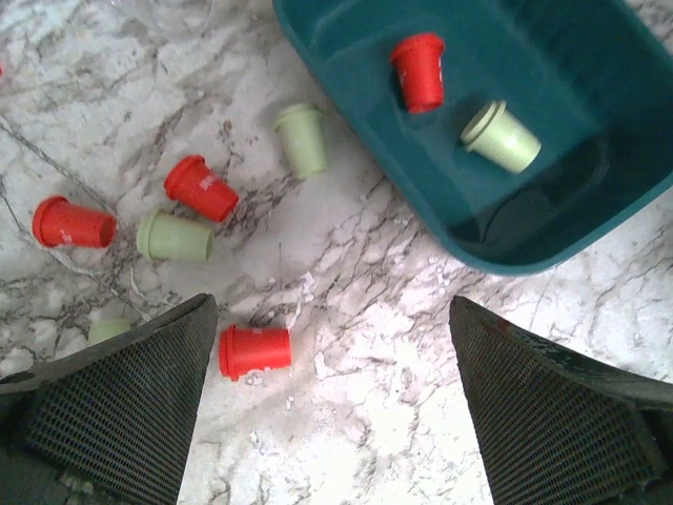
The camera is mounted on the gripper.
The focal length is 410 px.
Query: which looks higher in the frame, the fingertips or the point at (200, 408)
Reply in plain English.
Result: In the frame, the fingertips appear higher than the point at (200, 408).
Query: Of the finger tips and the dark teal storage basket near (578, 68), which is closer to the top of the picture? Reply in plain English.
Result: The dark teal storage basket near (578, 68) is closer to the top edge than the finger tips.
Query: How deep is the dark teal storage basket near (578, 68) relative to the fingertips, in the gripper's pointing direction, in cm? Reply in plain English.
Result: Looking down the gripper's axis, the fingertips are behind the dark teal storage basket near (578, 68) by 19 cm.
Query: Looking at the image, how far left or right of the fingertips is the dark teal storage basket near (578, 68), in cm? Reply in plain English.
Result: The left/right gap between the gripper fingers and the dark teal storage basket near (578, 68) measures 17 cm right.
